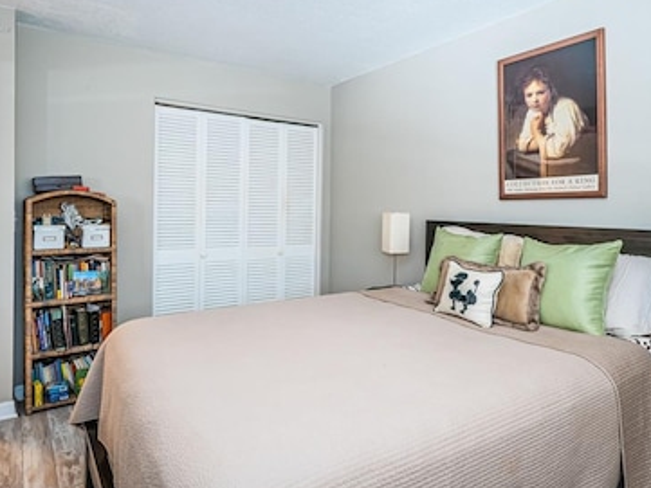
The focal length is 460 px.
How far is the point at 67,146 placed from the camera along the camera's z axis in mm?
3437

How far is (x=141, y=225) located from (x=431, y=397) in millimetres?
3041

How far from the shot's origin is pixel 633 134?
7.76ft

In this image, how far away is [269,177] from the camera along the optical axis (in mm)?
4377

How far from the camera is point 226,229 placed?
4139 mm

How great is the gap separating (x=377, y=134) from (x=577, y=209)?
1947mm

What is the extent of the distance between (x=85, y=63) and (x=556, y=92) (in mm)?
3256

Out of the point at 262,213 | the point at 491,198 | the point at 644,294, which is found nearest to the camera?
the point at 644,294

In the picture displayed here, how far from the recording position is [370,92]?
4.18 m

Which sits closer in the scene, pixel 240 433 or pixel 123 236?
pixel 240 433

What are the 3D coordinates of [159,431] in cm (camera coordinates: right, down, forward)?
(-43, 50, 123)

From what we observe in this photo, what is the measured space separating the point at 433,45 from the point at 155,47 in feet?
7.05

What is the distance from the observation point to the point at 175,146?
153 inches

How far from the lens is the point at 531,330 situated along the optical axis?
2077mm

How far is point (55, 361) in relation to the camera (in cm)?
331

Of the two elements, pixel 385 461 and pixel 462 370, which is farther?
pixel 462 370

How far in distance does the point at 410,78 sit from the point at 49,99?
2685mm

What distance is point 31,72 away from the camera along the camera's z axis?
10.8ft

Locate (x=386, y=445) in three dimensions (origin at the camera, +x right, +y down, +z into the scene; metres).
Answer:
(0.15, 0.48, 1.08)

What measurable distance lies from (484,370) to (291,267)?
3114 millimetres

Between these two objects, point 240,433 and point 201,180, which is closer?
point 240,433

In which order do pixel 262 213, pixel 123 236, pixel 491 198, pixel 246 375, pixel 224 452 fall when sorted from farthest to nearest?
pixel 262 213
pixel 123 236
pixel 491 198
pixel 246 375
pixel 224 452

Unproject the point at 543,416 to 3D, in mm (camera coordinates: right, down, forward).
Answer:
(655, 518, 1343)
